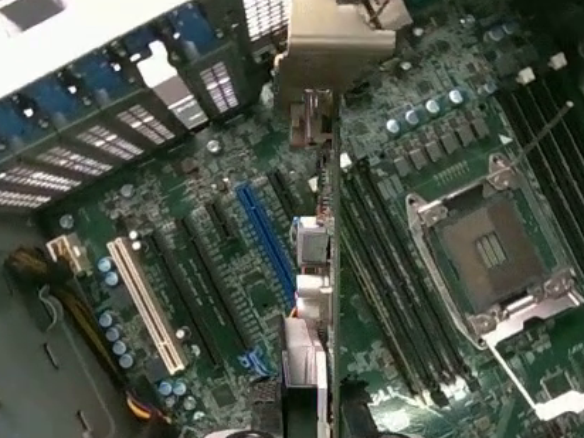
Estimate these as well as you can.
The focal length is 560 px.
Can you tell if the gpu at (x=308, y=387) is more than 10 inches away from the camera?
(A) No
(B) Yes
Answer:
(A)
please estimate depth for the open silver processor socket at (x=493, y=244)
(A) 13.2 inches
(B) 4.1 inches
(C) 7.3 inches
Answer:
(A)
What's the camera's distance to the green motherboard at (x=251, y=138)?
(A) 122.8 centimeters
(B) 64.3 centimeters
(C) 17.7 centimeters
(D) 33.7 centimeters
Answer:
(D)
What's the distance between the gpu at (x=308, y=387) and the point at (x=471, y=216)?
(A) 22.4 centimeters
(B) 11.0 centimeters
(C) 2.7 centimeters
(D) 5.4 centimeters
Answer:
(A)
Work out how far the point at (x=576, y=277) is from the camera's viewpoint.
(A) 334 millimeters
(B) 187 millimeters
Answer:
(A)
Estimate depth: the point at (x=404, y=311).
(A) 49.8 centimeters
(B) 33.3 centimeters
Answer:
(B)
